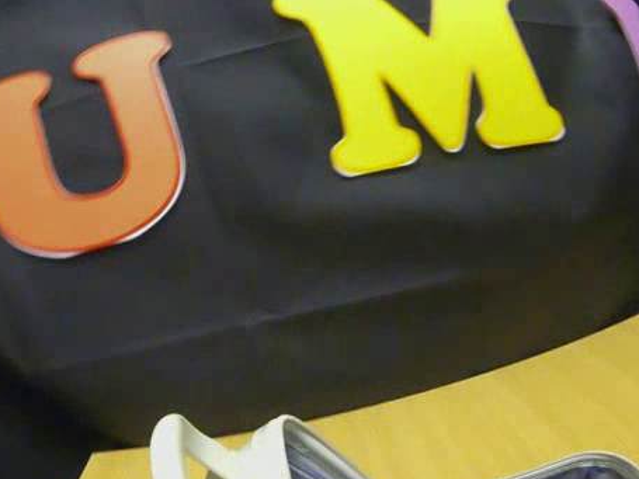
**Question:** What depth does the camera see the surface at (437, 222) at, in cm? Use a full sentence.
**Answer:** From the viewpoint of this photo, the surface at (437, 222) is 56.9 cm away.

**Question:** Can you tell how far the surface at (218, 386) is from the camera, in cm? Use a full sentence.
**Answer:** In camera coordinates, the surface at (218, 386) has a depth of 55.8 cm.

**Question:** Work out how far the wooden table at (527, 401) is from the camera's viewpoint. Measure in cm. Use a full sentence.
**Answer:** In this image, the depth of the wooden table at (527, 401) is roughly 50.2 cm.

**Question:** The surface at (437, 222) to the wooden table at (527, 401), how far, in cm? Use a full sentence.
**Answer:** The 3D distance between the surface at (437, 222) and the wooden table at (527, 401) comes to 28.2 cm.

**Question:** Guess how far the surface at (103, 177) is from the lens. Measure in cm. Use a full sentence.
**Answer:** The range from the camera to the surface at (103, 177) is 49.0 cm.

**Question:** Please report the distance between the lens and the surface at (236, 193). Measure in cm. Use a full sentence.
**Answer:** The image puts the surface at (236, 193) at a depth of 52.3 cm.

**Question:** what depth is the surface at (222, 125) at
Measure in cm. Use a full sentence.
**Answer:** The camera sees the surface at (222, 125) at a depth of 50.8 cm.

